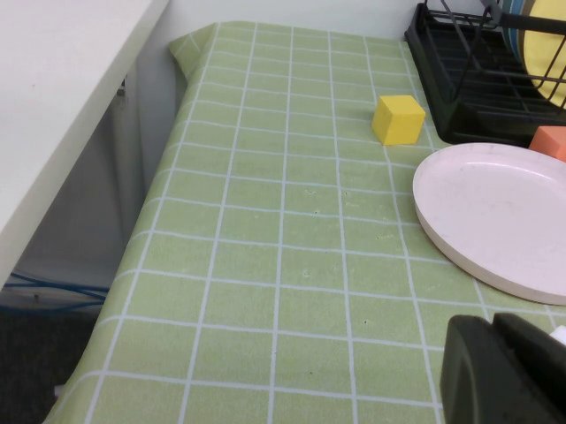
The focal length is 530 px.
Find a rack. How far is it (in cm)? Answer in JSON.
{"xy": [484, 97], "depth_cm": 59.5}
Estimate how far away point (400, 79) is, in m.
0.675
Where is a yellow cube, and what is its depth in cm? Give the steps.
Location: (398, 121)
Endpoints: (372, 120), (423, 120)
Span in the image = 423 − 372 = 51 px
Actual span ≈ 5.2 cm
Depth = focal length × actual span ÷ span in the image = 530 × 5.2 ÷ 51 = 54.0 cm
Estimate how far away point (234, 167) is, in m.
0.493
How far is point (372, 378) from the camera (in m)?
0.330
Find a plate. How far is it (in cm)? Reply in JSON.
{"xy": [490, 200], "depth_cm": 48.3}
